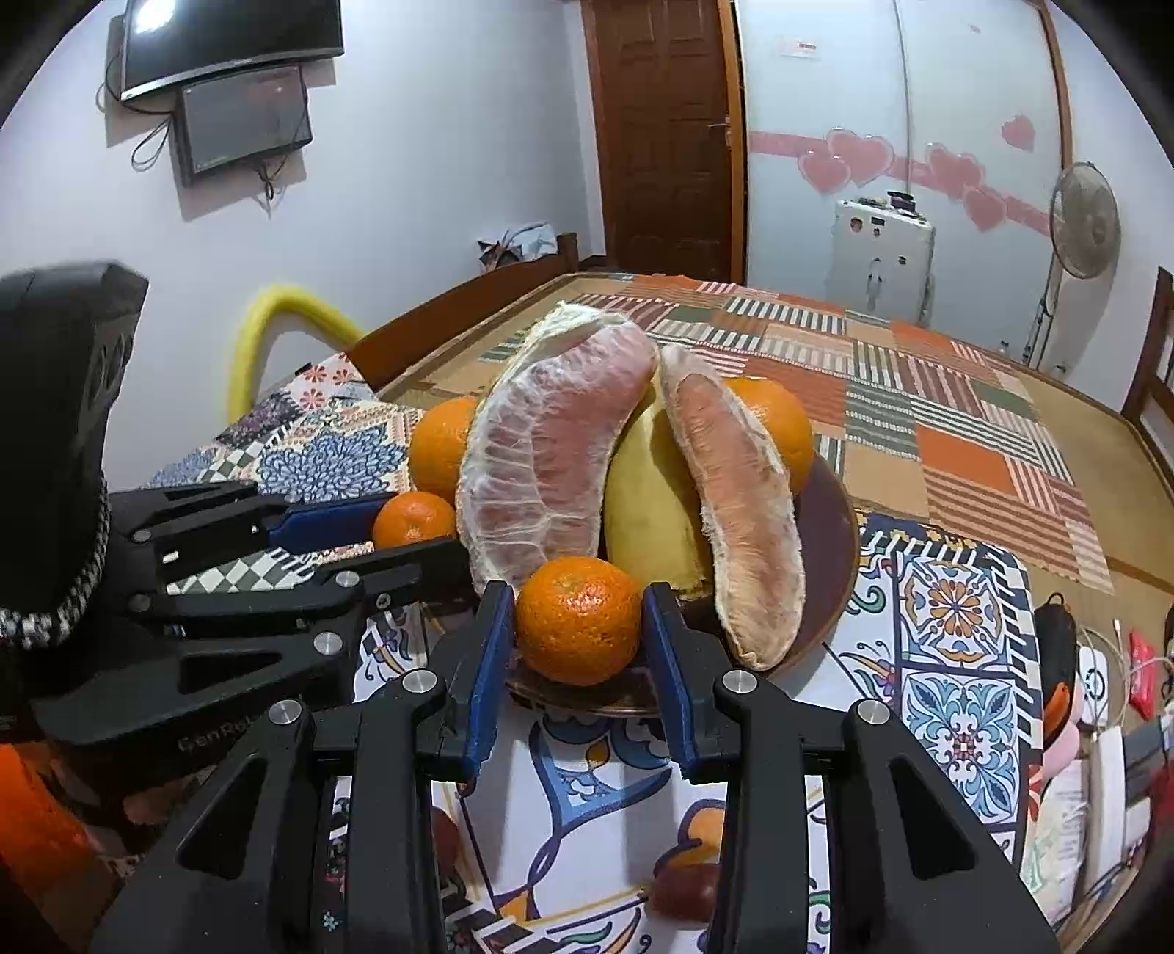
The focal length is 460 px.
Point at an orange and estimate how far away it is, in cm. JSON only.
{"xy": [577, 621], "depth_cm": 11.1}
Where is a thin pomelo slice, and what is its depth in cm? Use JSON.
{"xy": [735, 465], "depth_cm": 13.7}
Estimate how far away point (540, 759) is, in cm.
13.2
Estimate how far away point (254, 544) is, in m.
0.134
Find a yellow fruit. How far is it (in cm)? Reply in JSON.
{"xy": [654, 538], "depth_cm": 14.0}
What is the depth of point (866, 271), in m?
1.191
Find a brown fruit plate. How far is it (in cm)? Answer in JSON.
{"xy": [829, 531], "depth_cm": 16.9}
